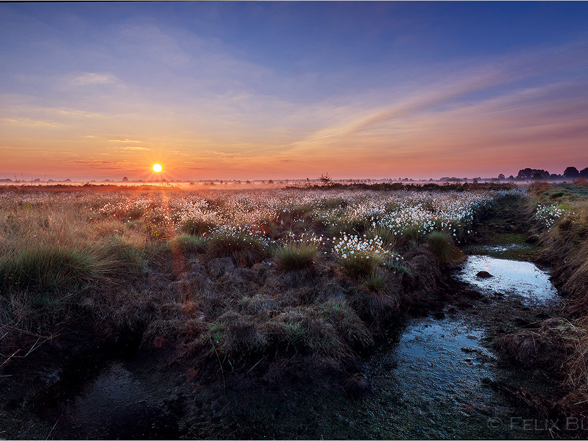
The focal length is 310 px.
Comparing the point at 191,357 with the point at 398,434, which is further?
the point at 191,357

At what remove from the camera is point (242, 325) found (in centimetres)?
452

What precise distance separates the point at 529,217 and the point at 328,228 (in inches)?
483

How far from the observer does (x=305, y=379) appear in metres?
3.94

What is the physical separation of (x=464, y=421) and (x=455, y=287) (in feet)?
15.4

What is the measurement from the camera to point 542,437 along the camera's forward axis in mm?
3141

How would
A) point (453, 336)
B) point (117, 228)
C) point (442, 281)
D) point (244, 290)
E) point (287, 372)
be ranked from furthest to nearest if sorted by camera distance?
point (117, 228) → point (442, 281) → point (244, 290) → point (453, 336) → point (287, 372)

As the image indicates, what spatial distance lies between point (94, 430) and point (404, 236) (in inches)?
362

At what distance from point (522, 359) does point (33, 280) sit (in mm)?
7541

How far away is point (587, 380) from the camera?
146 inches

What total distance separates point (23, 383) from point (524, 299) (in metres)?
8.56

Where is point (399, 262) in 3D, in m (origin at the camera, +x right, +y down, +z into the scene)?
(2.59, 1.05, 7.82)

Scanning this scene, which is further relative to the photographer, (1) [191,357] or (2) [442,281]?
(2) [442,281]

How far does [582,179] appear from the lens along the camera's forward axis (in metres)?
49.2

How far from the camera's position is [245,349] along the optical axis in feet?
14.2

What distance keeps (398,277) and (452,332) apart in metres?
1.77

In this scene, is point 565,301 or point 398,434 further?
point 565,301

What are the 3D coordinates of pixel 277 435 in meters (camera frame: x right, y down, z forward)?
(-0.17, 2.16, 3.16)

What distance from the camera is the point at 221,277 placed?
6781 millimetres

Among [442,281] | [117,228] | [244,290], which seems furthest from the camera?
[117,228]

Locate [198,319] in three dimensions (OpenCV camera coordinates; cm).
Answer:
(-154, 160, 506)

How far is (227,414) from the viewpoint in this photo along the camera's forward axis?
3.40 m

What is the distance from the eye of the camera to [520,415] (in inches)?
135
